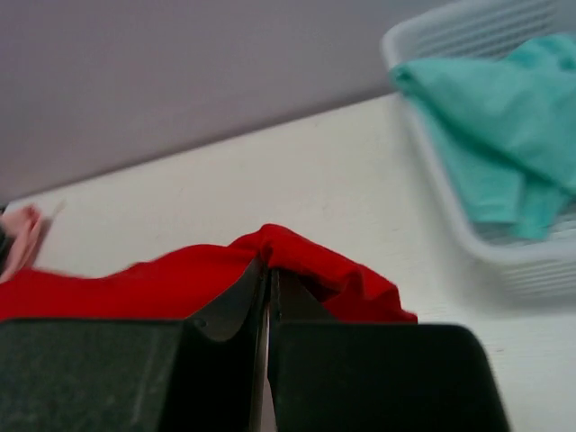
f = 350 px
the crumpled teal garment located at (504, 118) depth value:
348 millimetres
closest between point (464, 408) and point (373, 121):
point (464, 408)
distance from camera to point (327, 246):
446 millimetres
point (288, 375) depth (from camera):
31 millimetres
